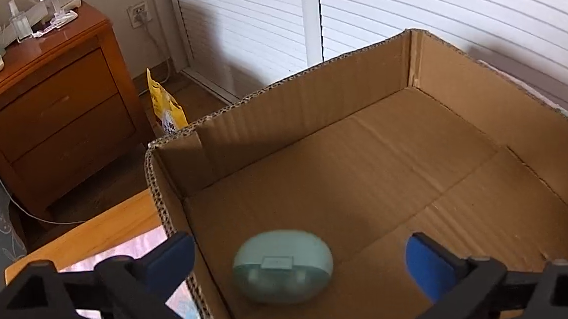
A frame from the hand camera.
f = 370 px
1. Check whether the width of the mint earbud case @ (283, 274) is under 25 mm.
no
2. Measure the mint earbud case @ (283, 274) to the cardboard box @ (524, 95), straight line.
~207 mm
